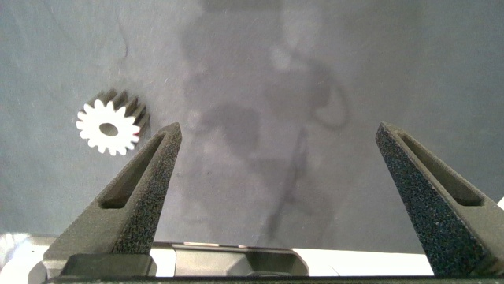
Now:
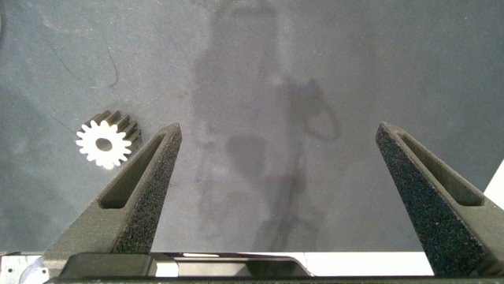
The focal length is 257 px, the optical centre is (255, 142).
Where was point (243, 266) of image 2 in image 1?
[243, 256]
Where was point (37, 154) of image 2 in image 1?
[28, 131]
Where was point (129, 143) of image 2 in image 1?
[138, 129]
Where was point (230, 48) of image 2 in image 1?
[261, 29]
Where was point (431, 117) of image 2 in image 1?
[463, 123]
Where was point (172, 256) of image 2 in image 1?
[171, 244]
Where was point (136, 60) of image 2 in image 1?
[151, 33]
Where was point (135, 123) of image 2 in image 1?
[144, 106]
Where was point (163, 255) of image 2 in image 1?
[163, 243]
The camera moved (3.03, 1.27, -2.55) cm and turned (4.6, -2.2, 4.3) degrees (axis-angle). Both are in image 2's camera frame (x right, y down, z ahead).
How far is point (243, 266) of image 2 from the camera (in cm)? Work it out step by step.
Same point in image 1: (243, 256)
Lens distortion: small
Without the rotation = (243, 256) rotated by (-4.6, 2.2, -4.3) degrees = (262, 282)
Shift in x = 262 - 243 = 19 px
Pixels from centre = 262 - 255 = 7 px
Depth = (focal length * move right - pixels from centre * move ahead) / shift = (257 * 3.03 - 7 * (-2.55)) / 19 = (778.71 - (-17.85)) / 19 = 796.56 / 19 = 41.9 cm
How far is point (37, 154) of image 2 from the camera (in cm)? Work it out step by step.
Same point in image 1: (28, 131)
Lens distortion: small
Without the rotation = (28, 131) rotated by (-4.6, 2.2, -4.3) degrees = (45, 168)
Shift in y = 168 - 154 = 14 px
Pixels from centre = 168 - 142 = 26 px
Depth = (focal length * move down - pixels from centre * move ahead) / shift = (257 * 1.27 - 26 * (-2.55)) / 14 = (326.39 - (-66.3)) / 14 = 392.69 / 14 = 28.0 cm
